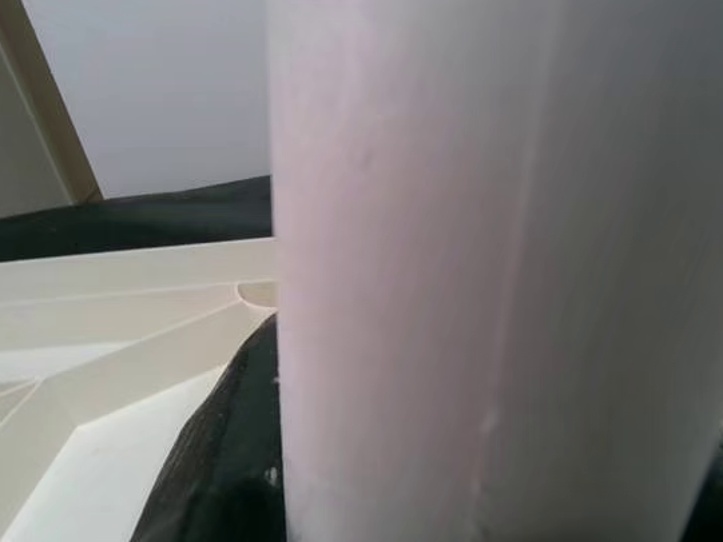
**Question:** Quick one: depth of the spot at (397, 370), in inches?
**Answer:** About 2.2 in

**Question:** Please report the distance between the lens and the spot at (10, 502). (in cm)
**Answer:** About 20.6 cm

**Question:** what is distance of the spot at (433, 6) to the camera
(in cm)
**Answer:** About 4.3 cm

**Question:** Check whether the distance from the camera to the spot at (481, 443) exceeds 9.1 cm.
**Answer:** No

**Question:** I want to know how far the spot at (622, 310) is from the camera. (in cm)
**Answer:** About 5.1 cm

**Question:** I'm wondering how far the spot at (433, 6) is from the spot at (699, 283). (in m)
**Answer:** About 0.037 m

